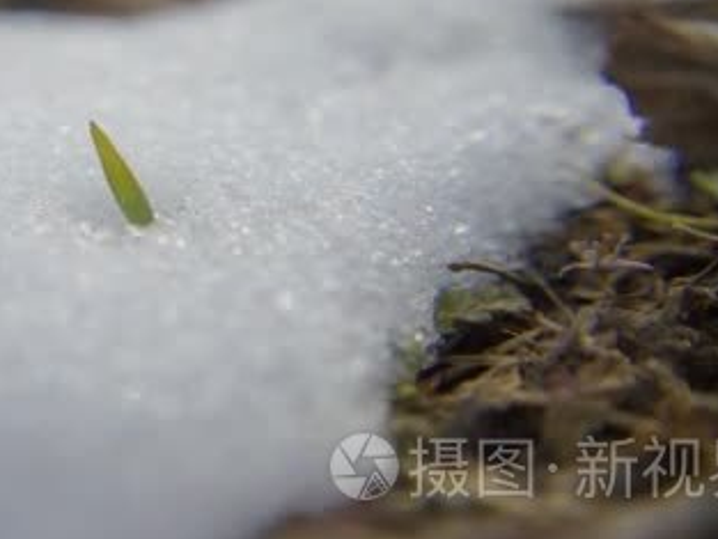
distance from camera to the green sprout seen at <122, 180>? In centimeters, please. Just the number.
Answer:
17
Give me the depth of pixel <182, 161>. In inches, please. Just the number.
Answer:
7
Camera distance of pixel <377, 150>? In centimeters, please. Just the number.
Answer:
19
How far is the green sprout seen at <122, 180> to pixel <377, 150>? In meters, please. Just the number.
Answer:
0.04
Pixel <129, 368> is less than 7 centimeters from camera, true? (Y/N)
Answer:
N
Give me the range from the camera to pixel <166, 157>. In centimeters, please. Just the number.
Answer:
18
